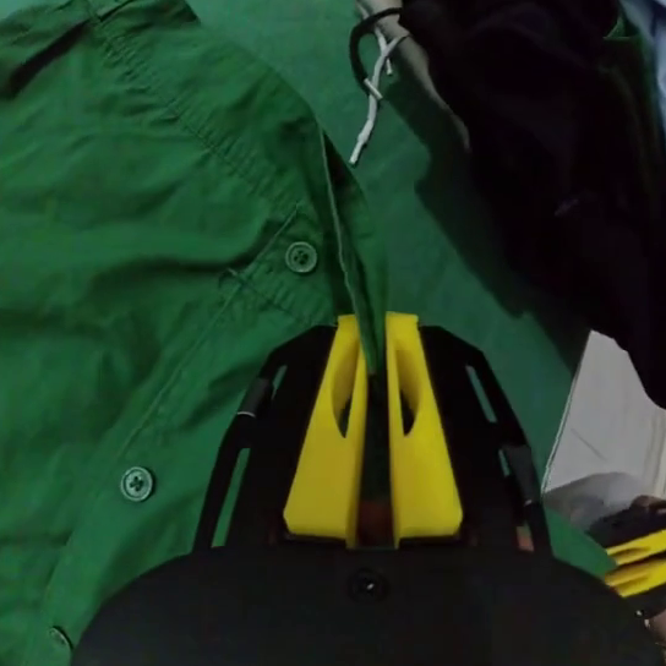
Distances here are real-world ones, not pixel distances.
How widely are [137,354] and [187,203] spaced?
90 millimetres

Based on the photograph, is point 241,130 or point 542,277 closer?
point 241,130

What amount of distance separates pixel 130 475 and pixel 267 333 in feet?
0.366

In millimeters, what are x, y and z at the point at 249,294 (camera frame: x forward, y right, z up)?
(199, -50, 22)

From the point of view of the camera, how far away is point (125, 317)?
0.552 feet

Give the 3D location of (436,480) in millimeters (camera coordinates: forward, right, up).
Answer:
(69, 22, -32)

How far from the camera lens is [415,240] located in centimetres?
26.5

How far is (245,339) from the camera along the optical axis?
0.196 meters

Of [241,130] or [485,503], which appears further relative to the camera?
[241,130]

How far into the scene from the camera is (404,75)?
279 millimetres

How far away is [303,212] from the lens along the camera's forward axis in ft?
0.707

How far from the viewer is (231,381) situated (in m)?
0.191

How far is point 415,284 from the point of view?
0.262 meters

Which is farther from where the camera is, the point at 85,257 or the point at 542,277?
the point at 542,277

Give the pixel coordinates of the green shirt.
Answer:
[67,239]

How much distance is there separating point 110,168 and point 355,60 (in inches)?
9.01

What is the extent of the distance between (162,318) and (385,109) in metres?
0.251

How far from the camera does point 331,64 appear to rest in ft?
0.799
